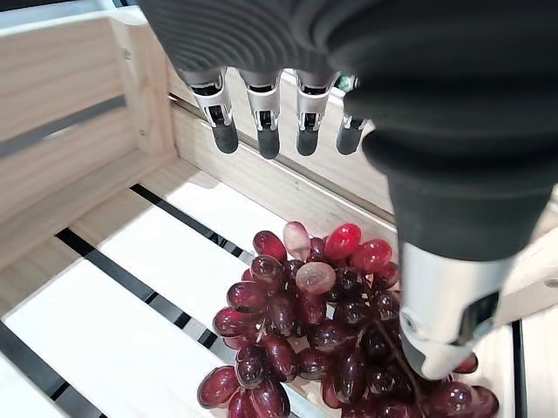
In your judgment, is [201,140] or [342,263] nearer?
[342,263]

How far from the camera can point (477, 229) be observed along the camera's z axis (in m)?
0.063

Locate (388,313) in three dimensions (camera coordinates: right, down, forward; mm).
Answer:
(73, 60, 190)

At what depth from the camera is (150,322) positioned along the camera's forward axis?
0.228 meters

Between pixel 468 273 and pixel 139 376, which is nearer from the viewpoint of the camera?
pixel 468 273

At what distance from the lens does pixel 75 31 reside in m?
0.193

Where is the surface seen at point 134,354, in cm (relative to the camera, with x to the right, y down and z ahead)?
(-11.4, 9.9, 21.1)

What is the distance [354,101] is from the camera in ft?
0.202

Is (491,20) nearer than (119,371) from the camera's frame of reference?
Yes

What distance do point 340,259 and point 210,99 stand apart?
15.9cm

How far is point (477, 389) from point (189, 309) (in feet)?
0.718

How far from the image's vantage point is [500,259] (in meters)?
0.067

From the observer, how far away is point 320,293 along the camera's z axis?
7.56 inches

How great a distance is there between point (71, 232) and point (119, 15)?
19.4 centimetres

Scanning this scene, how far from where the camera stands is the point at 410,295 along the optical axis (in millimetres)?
81

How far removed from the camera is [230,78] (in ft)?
0.861

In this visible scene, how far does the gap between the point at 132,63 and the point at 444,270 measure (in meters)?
0.282
